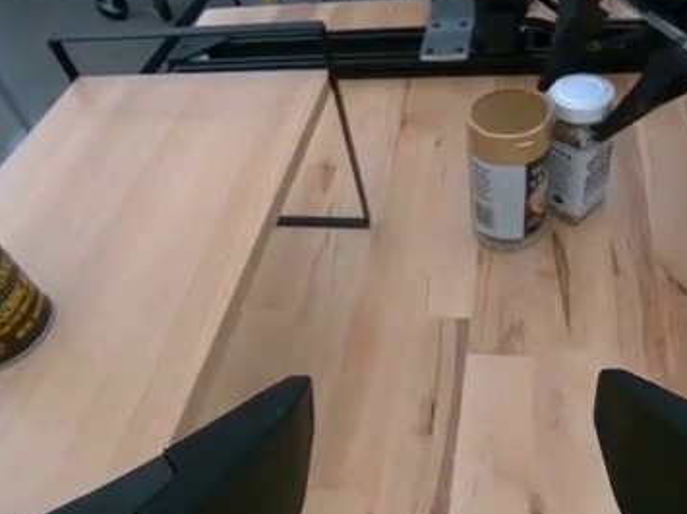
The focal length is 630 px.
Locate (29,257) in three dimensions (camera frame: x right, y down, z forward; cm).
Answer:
(-16.8, 0.1, 35.5)

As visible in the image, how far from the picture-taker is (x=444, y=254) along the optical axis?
1.635 ft

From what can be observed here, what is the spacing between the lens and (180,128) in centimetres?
41.8

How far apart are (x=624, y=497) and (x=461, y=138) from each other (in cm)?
53.2

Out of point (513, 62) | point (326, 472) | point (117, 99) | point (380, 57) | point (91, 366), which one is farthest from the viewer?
point (380, 57)

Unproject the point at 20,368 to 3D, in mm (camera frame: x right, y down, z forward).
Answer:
(-148, 52, 301)

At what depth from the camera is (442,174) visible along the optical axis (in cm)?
56.7

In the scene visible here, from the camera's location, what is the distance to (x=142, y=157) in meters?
0.403

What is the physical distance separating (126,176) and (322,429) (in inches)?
7.85

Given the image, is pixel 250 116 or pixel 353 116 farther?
pixel 353 116

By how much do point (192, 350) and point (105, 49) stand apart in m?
2.426

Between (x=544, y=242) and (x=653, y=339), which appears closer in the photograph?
(x=653, y=339)

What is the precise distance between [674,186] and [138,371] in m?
0.440

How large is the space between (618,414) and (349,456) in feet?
1.047

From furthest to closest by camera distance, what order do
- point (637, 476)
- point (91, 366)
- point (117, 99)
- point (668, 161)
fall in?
point (668, 161), point (117, 99), point (91, 366), point (637, 476)

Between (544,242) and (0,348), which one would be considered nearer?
(0,348)

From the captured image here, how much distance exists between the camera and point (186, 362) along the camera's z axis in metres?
0.284

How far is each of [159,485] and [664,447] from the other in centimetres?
6.4

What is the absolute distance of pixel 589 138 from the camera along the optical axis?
0.429m

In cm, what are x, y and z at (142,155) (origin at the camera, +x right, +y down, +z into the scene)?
(-12.3, -6.2, 40.4)

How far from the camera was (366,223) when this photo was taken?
0.537 m

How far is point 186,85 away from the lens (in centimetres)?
45.4

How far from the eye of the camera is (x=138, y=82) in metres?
0.470
